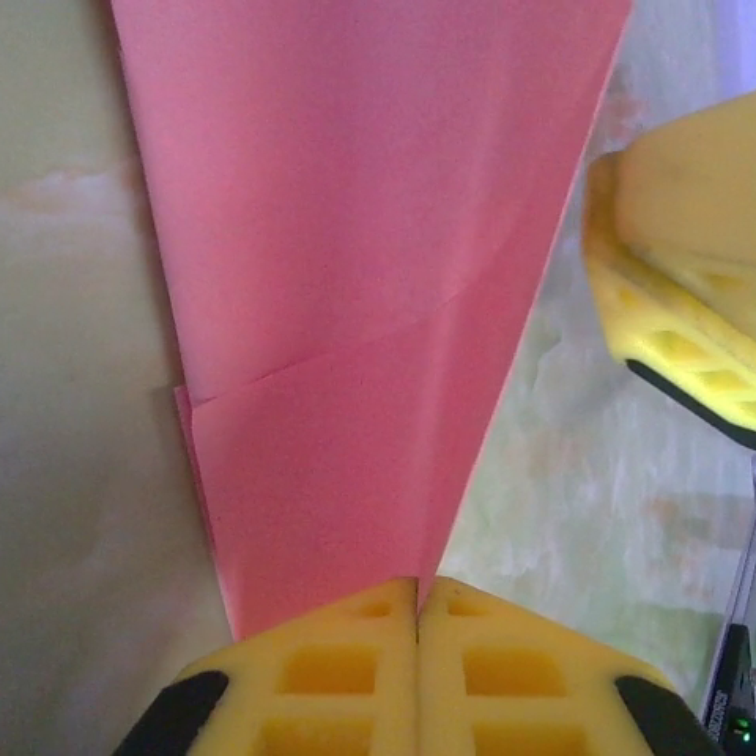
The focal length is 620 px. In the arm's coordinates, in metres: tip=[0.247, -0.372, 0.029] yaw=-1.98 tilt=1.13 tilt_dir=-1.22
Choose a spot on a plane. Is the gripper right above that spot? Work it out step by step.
Plane: at (348, 314)
Spot straight below the gripper: (381, 566)
Gap right in the image ≈ -0.010 m
Gap up in the image ≈ 0.039 m
Image right, in the arm's axes = (cos(yaw), sin(yaw)) = (cos(-1.98), sin(-1.98)) = (-0.398, -0.917)
Image up, in the arm's axes = (-sin(yaw), cos(yaw)) = (0.917, -0.398)
Move = gap right · image right + gap up · image up = -0.010 · (-0.398, -0.917) + 0.039 · (0.917, -0.398) = (0.040, -0.006) m
Goal = tip + move = (0.247, -0.372) + (0.040, -0.006) = (0.287, -0.378) m
Distance to move = √(0.040² + (-0.006)²) = 0.040 m
Lined up (within 0.02 m)? 0.040 ≥ 0.02, so no
